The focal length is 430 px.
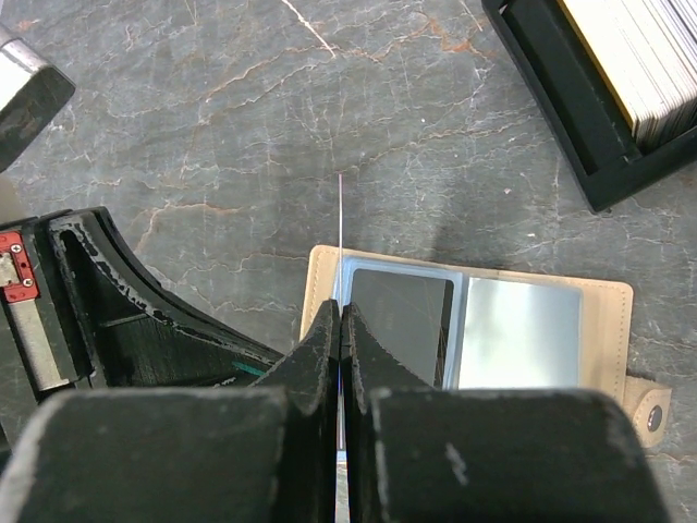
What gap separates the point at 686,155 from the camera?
143 millimetres

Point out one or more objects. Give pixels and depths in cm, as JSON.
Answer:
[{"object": "dark card", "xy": [398, 321], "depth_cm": 23.4}, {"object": "tan card holder", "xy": [625, 338], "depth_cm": 19.2}]

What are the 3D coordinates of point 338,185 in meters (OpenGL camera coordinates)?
(-0.005, 0.047, -0.261)

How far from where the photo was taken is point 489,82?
0.756ft

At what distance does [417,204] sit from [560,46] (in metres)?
0.099

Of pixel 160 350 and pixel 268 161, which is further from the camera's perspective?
pixel 268 161

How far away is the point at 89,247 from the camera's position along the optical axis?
0.443 feet

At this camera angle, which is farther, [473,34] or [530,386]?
[473,34]

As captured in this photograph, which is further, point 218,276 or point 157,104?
point 157,104

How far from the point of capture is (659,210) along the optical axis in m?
0.194

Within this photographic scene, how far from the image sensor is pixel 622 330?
19.3 cm

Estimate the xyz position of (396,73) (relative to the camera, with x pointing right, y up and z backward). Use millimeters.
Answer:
(30, 112, -252)

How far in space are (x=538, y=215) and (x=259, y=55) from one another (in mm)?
214

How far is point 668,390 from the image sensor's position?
18.4 centimetres

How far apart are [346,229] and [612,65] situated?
0.489ft

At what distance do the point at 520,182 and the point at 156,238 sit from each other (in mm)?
252

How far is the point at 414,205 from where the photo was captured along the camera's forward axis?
24.0cm

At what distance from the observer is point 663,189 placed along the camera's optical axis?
0.194m
